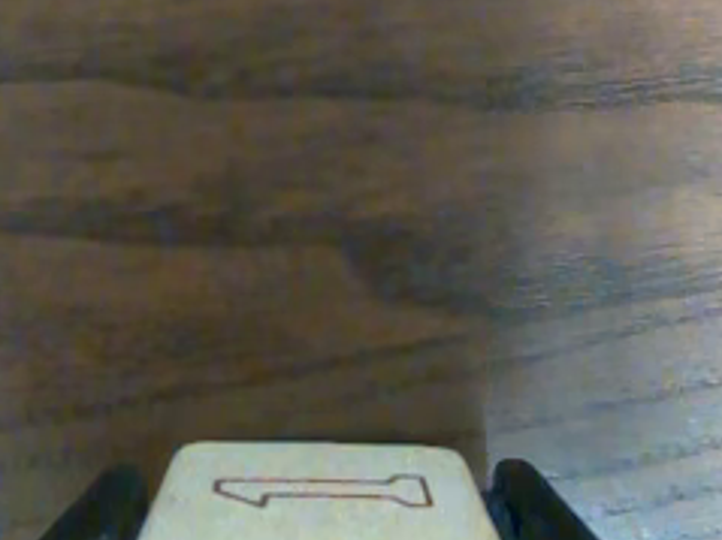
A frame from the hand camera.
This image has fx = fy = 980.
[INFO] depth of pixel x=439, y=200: 10.0 cm
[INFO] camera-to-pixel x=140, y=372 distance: 9.8 cm
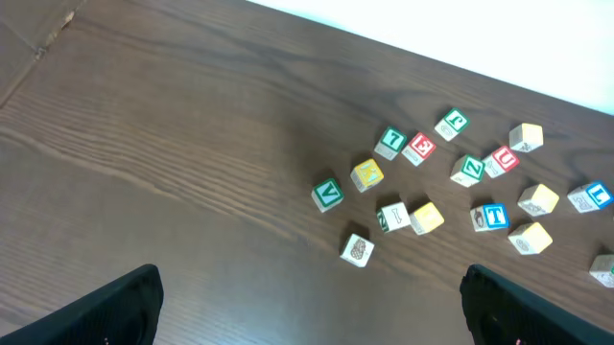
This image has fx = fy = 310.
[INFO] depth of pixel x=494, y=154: 43.0 cm
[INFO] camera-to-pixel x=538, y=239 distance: 39.6 cm
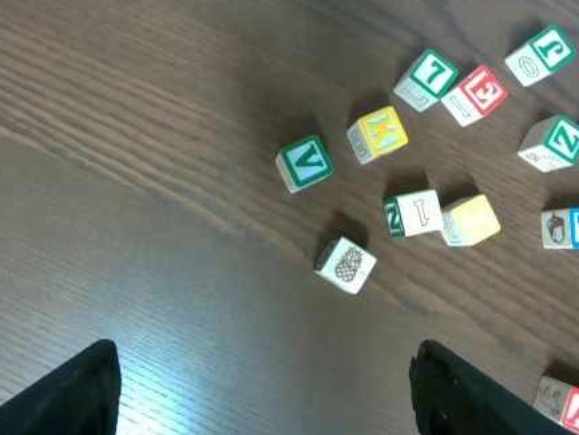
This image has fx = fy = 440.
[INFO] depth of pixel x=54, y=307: 30.2 cm
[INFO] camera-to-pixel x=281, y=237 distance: 33.2 cm
